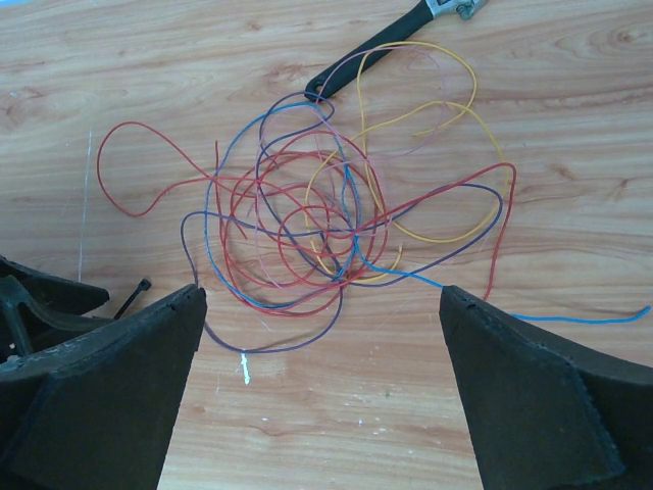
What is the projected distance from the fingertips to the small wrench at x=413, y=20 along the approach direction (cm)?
28.9 centimeters.
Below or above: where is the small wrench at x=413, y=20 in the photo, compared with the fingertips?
Above.
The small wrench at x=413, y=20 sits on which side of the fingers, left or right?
Right.
